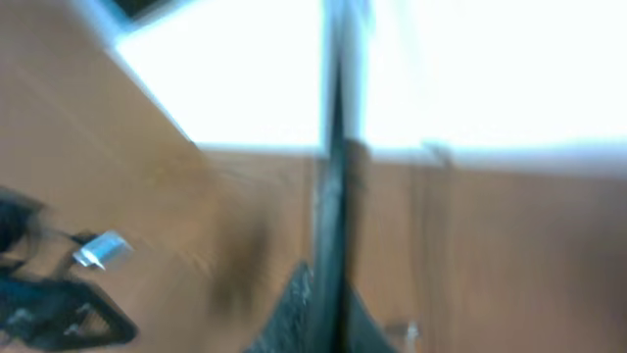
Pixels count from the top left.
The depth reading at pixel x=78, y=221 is 85 cm.
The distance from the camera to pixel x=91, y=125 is 84 cm.
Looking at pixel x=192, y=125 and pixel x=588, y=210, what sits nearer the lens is pixel x=588, y=210.
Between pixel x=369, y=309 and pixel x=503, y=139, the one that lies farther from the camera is pixel x=503, y=139.
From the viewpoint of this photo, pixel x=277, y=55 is 60 cm away.
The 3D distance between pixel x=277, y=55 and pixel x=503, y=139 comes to 41 cm.
